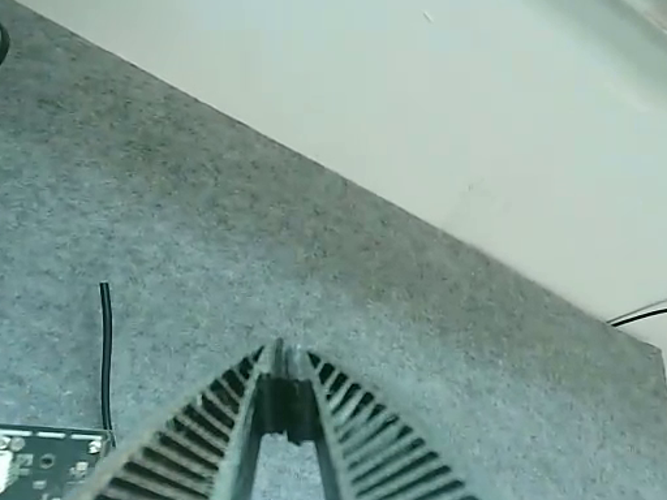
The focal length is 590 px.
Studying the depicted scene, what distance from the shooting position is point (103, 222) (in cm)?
35.6

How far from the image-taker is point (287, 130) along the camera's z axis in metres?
0.44

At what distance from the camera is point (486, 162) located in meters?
0.43

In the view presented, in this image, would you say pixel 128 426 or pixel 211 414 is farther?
pixel 128 426

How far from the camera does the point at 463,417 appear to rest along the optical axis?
413mm

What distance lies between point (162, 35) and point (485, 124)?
0.755ft

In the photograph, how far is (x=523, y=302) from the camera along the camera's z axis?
0.50m

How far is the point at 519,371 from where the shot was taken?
0.46 m

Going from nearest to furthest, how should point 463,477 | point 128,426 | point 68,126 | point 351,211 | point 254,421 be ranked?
point 463,477, point 254,421, point 128,426, point 68,126, point 351,211

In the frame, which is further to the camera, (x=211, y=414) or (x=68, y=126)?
(x=68, y=126)

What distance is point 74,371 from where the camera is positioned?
0.32 meters

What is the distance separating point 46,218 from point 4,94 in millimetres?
90

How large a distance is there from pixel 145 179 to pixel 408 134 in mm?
185

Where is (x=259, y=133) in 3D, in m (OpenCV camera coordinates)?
(-0.056, -0.089, 0.446)

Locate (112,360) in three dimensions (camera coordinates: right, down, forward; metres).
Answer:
(-0.120, 0.060, 0.324)

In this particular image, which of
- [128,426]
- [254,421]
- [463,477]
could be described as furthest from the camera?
[128,426]

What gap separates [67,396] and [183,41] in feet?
0.79

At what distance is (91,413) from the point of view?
31.0 centimetres

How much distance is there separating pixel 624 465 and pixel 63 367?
0.41m

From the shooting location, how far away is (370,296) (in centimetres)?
42.3

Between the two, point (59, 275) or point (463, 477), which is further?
point (59, 275)

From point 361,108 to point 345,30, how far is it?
0.06m

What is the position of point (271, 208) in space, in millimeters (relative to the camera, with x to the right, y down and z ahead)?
(-44, -29, 417)
